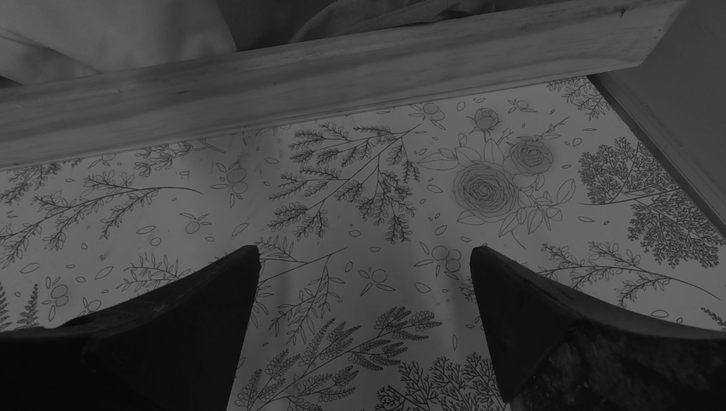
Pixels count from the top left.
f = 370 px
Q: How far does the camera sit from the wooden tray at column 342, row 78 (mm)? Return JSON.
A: {"estimate_mm": 231}
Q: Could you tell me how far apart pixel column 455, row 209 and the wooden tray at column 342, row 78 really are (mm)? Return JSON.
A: {"estimate_mm": 107}
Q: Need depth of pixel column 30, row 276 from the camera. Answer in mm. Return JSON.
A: {"estimate_mm": 212}
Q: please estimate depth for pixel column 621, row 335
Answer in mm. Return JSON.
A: {"estimate_mm": 64}
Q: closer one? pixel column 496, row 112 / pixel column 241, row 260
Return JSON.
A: {"estimate": "pixel column 241, row 260"}
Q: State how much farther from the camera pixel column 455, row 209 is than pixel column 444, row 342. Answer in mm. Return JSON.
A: {"estimate_mm": 35}
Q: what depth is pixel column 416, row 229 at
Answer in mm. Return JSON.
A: {"estimate_mm": 217}
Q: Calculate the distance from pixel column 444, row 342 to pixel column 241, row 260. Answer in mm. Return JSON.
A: {"estimate_mm": 113}
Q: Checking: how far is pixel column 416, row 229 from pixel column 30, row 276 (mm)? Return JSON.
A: {"estimate_mm": 225}
